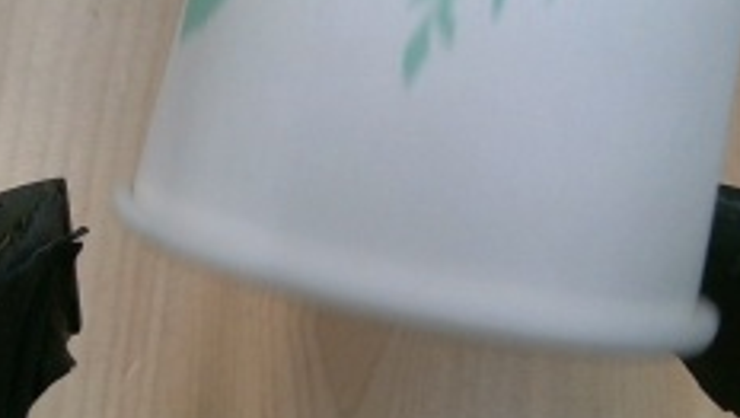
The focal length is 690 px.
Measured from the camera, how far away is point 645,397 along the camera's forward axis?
0.208 m

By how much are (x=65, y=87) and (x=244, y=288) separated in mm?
75

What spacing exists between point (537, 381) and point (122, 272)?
4.68 inches

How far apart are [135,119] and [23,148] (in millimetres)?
31

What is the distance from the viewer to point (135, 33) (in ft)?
0.631

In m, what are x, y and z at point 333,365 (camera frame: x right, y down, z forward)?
(-0.010, 0.042, 0.188)

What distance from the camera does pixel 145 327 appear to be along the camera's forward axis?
6.99 inches

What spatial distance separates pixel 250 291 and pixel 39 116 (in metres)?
0.075

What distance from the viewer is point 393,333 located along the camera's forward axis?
0.635 feet

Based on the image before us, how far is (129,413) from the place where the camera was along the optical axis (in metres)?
0.172

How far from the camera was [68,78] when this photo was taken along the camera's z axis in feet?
0.608

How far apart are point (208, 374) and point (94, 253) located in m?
0.044

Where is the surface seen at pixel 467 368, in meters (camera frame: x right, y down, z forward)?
(0.026, 0.044, 0.197)

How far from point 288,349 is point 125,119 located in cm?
7.8

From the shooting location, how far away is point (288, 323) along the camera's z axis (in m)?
0.187

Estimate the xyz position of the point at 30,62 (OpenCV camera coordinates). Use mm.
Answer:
(-94, -41, 183)

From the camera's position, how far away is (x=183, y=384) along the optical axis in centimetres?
17.7

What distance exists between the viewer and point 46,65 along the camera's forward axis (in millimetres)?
184
